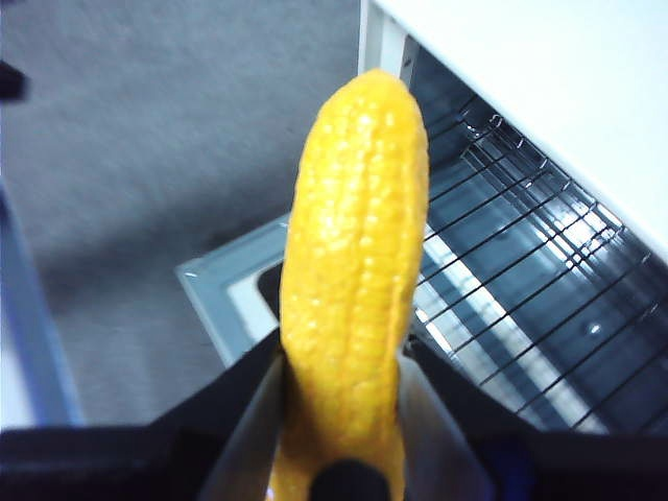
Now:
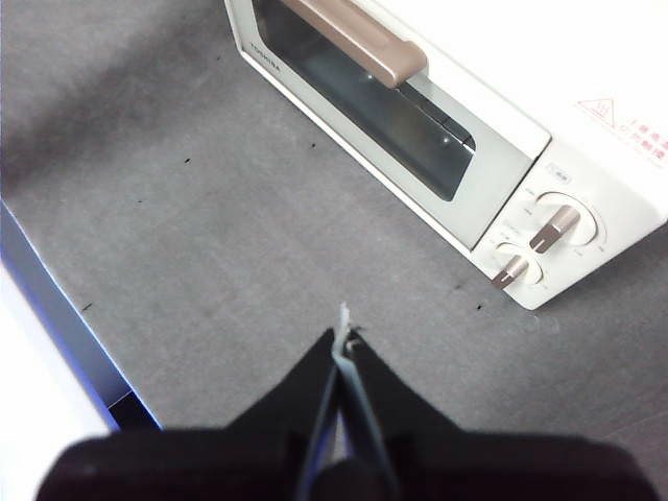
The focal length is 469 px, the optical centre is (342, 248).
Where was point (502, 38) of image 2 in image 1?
out of view
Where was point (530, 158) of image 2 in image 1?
out of view
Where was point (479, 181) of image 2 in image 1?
out of view
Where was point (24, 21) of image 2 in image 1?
[115, 107]
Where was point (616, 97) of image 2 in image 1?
out of view
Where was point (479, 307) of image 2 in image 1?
out of view
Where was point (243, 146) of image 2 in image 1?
hidden
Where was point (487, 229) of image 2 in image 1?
out of view
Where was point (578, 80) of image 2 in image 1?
out of view
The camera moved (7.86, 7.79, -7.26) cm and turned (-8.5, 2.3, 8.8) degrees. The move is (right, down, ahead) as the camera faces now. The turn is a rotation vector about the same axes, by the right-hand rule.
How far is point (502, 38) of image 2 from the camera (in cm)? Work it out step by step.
Same point in image 1: out of view, so can't triangulate
Depth by eye ≈ 24.3 cm
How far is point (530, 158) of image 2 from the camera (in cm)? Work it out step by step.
Same point in image 1: out of view, so can't triangulate
Depth by eye ≈ 25.2 cm
